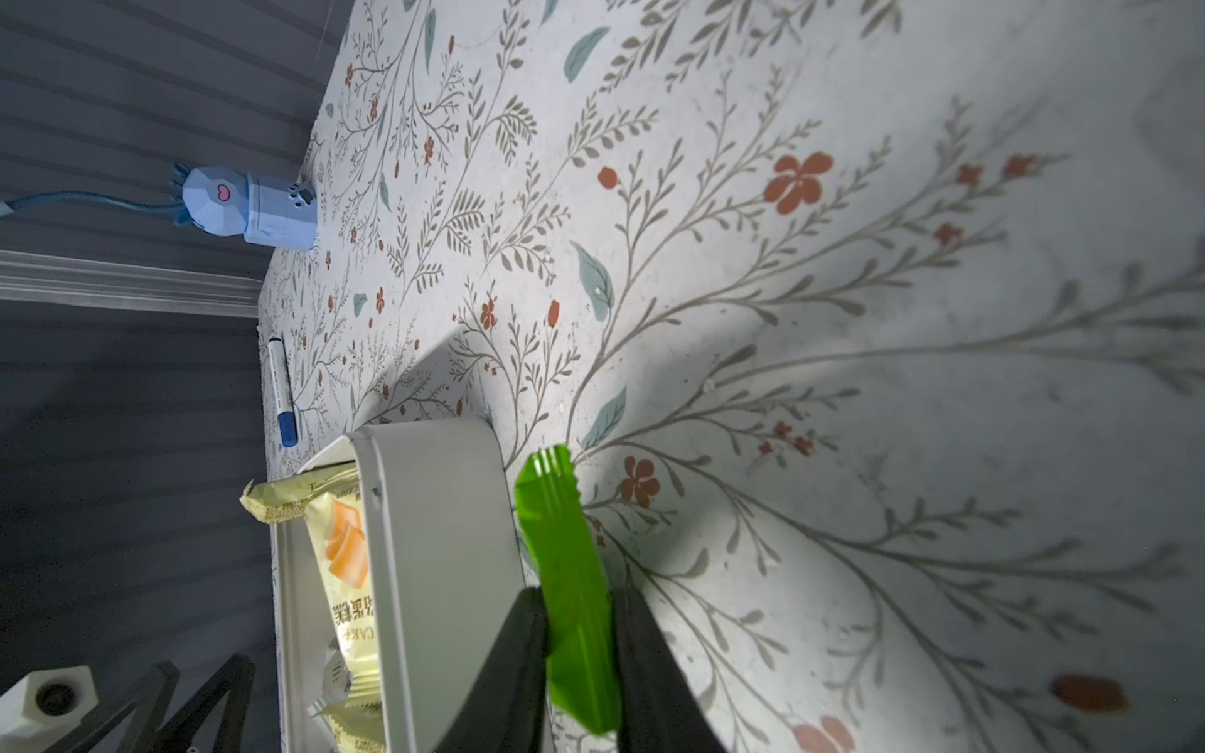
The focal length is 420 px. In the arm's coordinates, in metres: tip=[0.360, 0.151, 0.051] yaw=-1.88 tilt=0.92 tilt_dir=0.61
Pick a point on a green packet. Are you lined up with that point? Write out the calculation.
Green packet: pixel (562, 534)
Spot straight below the gripper: (691, 557)
Gap right in the picture: about -0.001 m
Gap up in the picture: about 0.016 m
Picture right, in the arm's axes = (cos(yaw), sin(yaw)) = (cos(-1.88), sin(-1.88)) = (-0.304, -0.953)
Picture up, in the arm's axes = (-sin(yaw), cos(yaw)) = (0.953, -0.304)
Move = gap right * picture right + gap up * picture up = -0.001 * (-0.304, -0.953) + 0.016 * (0.953, -0.304) = (0.016, -0.004) m
Goal = tip + move = (0.360, 0.151) + (0.016, -0.004) = (0.376, 0.147) m
Distance to move = sqrt(0.016^2 + (-0.004)^2) = 0.016 m
Lined up (within 0.02 m)? 0.016 < 0.02, so yes
